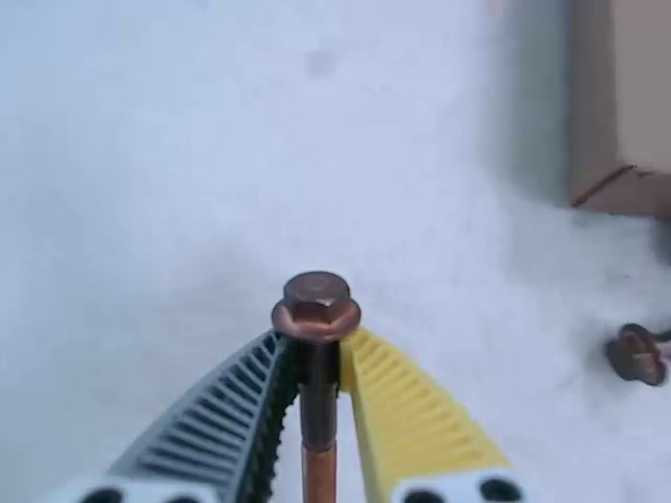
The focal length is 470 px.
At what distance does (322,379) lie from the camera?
11.9cm

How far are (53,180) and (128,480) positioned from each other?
0.194 m

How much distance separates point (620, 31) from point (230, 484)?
0.177 meters

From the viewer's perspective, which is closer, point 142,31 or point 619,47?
point 619,47

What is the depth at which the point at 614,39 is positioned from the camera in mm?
158

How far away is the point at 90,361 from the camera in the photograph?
20.3 cm

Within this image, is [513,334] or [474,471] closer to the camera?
[474,471]

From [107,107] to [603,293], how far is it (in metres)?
0.233

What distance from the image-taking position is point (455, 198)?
7.54 inches

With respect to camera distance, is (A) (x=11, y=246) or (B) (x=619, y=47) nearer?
(B) (x=619, y=47)

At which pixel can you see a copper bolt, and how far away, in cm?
(316, 315), 11.4 cm

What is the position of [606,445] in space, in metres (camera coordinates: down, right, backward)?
(0.067, 0.092, -0.162)

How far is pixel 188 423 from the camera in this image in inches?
3.58

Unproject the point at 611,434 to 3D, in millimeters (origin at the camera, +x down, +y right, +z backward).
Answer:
(63, 94, -163)

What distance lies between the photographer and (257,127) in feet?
0.704

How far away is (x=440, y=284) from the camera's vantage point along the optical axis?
0.607 ft

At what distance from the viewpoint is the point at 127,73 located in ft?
0.767

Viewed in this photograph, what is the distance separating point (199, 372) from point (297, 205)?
8.0 centimetres
